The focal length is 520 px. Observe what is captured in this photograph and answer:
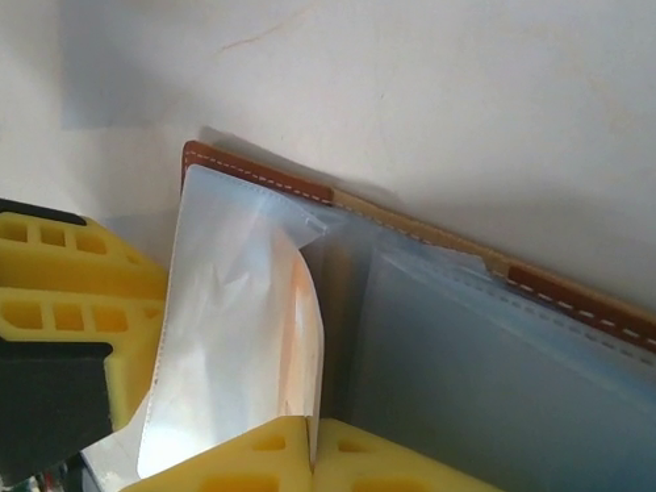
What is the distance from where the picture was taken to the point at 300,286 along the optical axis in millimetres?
110

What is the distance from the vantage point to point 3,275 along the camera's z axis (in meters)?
0.152

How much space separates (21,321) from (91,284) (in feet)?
0.108

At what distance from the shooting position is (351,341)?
11.3cm

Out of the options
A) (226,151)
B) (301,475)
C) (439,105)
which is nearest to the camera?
(301,475)

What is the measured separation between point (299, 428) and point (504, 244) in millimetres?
45

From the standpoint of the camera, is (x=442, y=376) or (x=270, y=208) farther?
(x=270, y=208)

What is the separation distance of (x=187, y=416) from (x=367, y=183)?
93 mm

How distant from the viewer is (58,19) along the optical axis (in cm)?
22.0

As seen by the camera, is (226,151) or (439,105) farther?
(226,151)

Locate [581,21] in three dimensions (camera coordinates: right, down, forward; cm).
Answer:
(3.5, -3.1, 7.3)

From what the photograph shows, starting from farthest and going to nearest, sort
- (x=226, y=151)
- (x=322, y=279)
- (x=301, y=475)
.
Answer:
(x=226, y=151) > (x=322, y=279) > (x=301, y=475)

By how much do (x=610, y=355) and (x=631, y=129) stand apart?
0.032m

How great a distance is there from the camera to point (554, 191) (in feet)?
0.260

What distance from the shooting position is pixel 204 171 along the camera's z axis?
5.36 inches

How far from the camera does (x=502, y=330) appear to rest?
0.286 ft

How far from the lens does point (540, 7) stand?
77mm

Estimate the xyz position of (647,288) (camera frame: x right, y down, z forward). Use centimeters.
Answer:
(4.4, 0.6, 7.2)

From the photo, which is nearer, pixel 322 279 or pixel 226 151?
pixel 322 279

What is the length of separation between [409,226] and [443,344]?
0.023 meters

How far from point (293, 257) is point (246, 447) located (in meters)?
0.047

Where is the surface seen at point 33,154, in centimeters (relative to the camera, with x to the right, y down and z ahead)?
(-16.4, -5.1, 28.2)

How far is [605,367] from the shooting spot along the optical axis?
7.7 cm
